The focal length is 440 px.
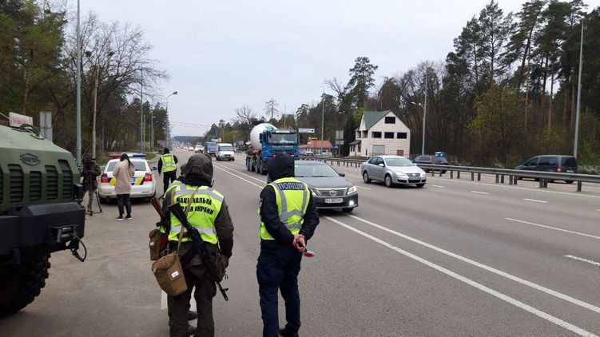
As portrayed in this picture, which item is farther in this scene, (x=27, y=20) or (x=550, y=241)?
(x=27, y=20)

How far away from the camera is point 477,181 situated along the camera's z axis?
2595 centimetres

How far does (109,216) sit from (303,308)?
8.57m

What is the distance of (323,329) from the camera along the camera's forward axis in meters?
4.46

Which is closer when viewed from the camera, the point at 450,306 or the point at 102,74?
the point at 450,306

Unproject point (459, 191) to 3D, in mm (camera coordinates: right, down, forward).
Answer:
(7058, 1006, 19547)

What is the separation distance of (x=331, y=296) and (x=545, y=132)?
129 ft

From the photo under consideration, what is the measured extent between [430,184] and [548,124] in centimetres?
3230

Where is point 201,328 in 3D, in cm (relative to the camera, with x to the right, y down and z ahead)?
(-87, 141, 390)

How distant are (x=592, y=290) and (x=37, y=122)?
3462cm

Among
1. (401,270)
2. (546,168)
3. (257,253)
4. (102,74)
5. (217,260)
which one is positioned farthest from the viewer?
(102,74)

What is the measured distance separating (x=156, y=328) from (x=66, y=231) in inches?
51.7

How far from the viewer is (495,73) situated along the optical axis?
56.9 metres

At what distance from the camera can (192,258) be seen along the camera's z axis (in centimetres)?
390

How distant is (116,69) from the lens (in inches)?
1491

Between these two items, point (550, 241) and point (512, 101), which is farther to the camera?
point (512, 101)

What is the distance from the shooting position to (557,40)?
144 feet

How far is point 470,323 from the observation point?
4598mm

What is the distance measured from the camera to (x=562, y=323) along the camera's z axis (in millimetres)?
4582

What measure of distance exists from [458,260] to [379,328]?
3.29m

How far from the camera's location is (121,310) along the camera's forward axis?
16.4 ft

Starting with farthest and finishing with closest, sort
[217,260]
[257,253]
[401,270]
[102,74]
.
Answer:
[102,74], [257,253], [401,270], [217,260]

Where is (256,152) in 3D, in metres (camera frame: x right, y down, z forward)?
(-3.16, -1.20, 32.41)
